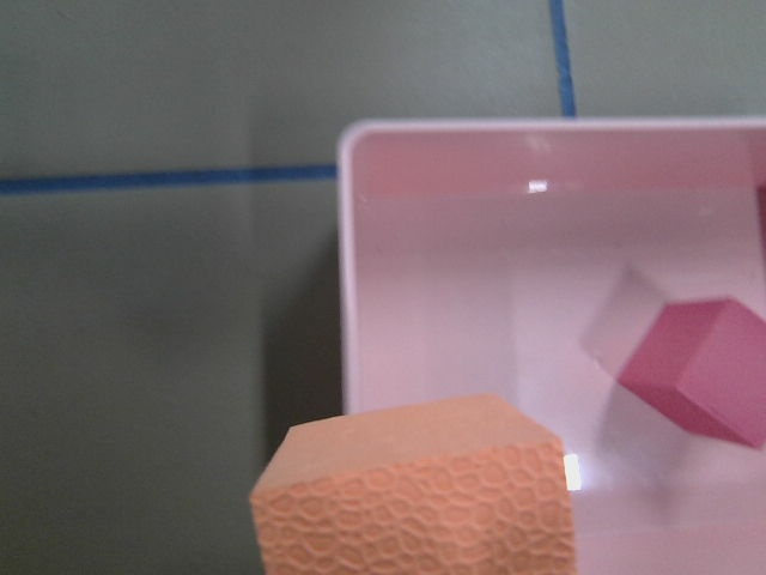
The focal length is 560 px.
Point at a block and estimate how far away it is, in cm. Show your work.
Position in the image: (448, 485)
Edge pixels: (256, 485), (565, 485)
Size in the image = 565 − 256 = 309 px
True size ≈ 6.5 cm
Depth = focal length × true size / size in the image = 560 × 6.5 / 309 = 11.8 cm
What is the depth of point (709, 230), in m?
0.378
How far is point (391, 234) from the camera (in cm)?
35.6
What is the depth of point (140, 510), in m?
0.327
